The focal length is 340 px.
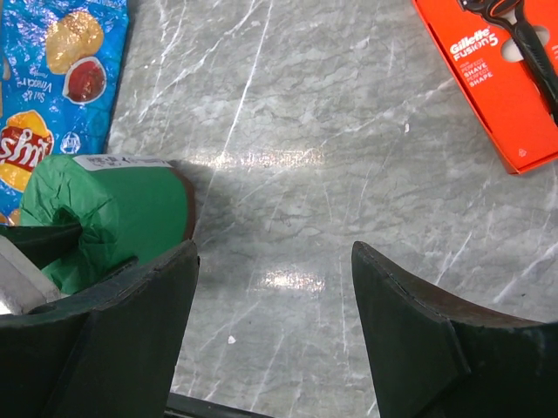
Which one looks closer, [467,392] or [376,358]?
[467,392]

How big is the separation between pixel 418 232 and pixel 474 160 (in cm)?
7.2

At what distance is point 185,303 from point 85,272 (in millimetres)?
173

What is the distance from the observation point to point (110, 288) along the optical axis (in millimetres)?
91

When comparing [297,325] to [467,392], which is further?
[297,325]

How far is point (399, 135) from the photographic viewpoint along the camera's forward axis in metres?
0.288

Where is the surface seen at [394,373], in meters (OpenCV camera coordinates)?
(0.028, 0.044, 0.089)

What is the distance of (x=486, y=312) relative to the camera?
0.076 m

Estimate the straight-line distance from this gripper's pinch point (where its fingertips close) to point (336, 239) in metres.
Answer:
0.169

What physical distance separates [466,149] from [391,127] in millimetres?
62

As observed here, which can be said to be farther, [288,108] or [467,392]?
[288,108]

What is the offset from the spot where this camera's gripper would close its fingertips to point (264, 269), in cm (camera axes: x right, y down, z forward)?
(-1.5, 4.2, 18.6)

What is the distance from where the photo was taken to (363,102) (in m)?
0.297

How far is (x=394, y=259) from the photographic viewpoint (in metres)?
0.294

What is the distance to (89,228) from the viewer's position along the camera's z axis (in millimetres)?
254

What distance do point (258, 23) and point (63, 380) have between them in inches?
13.23

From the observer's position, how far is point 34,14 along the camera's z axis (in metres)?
0.379

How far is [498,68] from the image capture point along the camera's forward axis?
252 millimetres

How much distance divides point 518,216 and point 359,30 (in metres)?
0.201

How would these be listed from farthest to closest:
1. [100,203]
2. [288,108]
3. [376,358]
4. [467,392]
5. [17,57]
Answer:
[17,57] > [288,108] > [100,203] > [376,358] > [467,392]

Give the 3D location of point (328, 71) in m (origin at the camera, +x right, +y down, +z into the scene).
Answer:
(0.038, -0.121, 0.306)

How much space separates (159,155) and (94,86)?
107 mm

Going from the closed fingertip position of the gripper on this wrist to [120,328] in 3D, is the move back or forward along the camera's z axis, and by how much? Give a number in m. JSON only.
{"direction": "back", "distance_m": 0.068}

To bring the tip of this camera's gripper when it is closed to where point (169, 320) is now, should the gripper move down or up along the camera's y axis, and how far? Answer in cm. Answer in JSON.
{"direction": "down", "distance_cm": 1.9}

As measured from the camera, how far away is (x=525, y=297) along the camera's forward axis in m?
0.263

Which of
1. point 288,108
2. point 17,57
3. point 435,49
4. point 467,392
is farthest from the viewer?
point 17,57

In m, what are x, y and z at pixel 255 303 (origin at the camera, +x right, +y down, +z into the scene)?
(-0.031, 0.096, 0.340)
